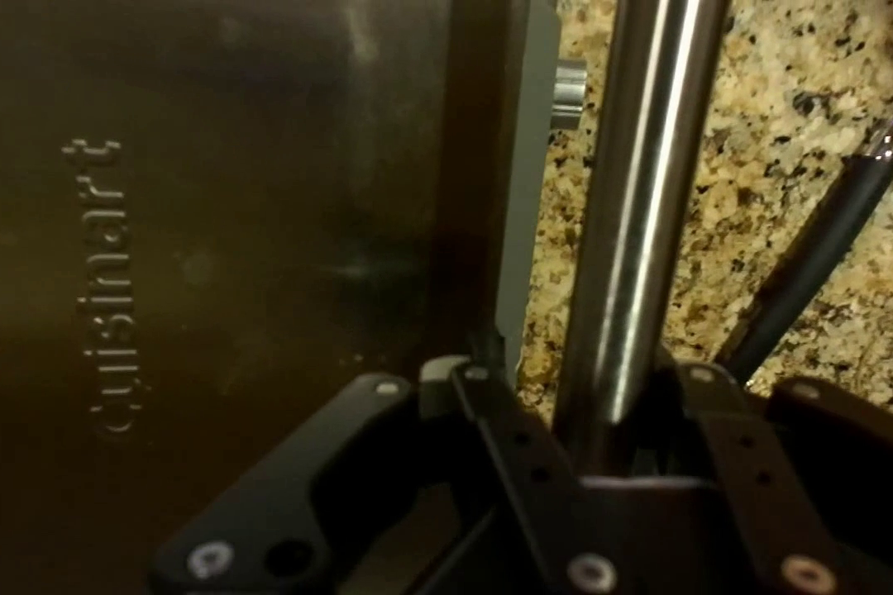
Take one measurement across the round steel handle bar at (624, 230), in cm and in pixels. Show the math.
True size ~ 1.9 cm
Edge pixels: (584, 223), (678, 241)
Apparent size = sqrt((678 - 584)**2 + (241 - 223)**2) = 96 px
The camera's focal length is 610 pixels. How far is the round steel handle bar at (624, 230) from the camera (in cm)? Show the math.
Distance from the camera = focal length * true size / apparent size = 610 * 1.9 / 96 = 12.1 cm
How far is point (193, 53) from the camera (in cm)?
14.0
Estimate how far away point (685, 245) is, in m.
0.35
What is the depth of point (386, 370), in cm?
18.2
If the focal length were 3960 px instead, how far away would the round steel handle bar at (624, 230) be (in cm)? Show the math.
Distance from the camera = focal length * true size / apparent size = 3960 * 1.9 / 96 = 78.4 cm
